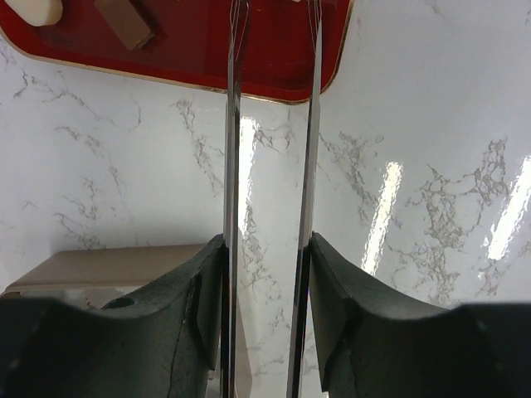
[request] Would turning the camera left swing it away from or toward the brown bar at (x=131, y=29)?
[reply] toward
[request] From the viewpoint of someone looking out from the camera, is the red tray at (x=185, y=54) on their left or right?
[reply] left
[request] A vertical line starts at the photo's centre and slides sideways. To cross the brown bar at (x=131, y=29) before reaching a side edge, which way should it slide, left or right?
[reply] left
